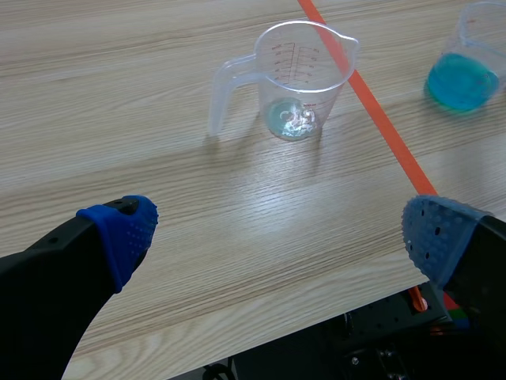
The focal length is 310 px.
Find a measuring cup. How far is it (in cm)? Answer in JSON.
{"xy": [299, 78], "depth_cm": 34.0}
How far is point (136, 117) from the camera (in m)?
0.345
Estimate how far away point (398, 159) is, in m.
0.336
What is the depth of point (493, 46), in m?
0.361
